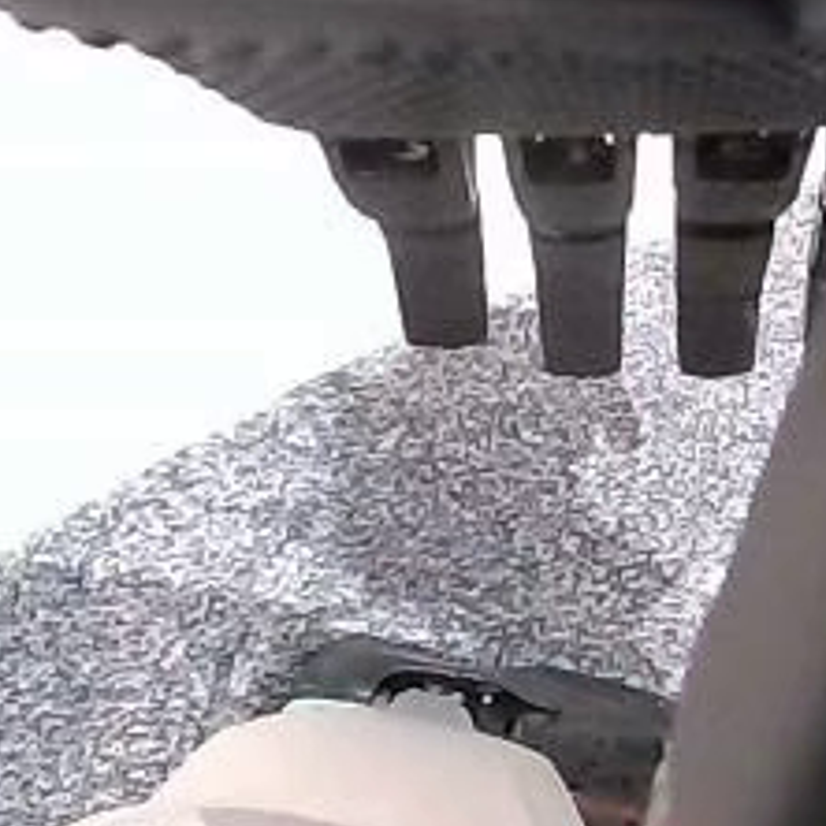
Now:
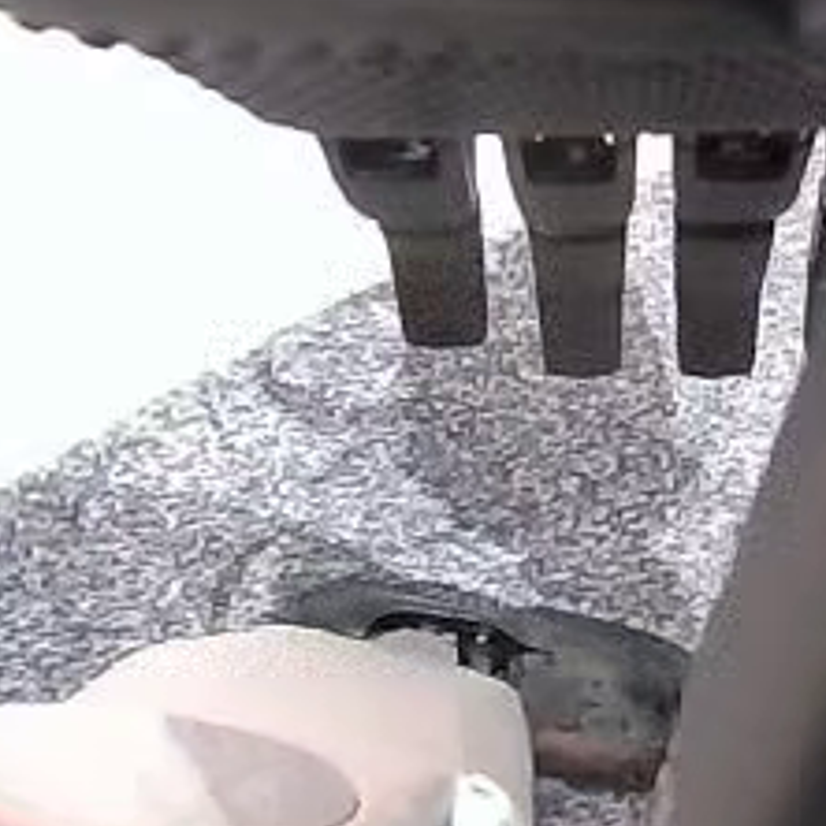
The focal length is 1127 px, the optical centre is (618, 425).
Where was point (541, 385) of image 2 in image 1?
[541, 439]
